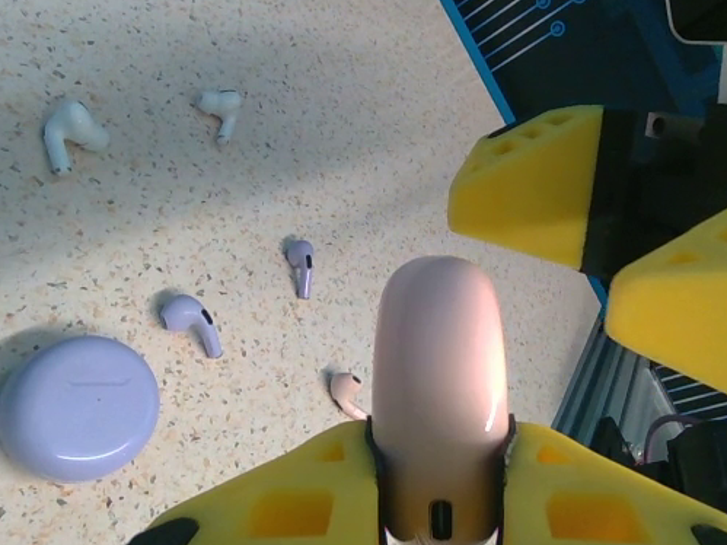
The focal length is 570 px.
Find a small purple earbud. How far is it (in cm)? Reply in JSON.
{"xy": [182, 314], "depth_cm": 24.0}
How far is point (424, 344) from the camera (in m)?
0.078
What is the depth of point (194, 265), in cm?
26.5
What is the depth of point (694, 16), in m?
0.161
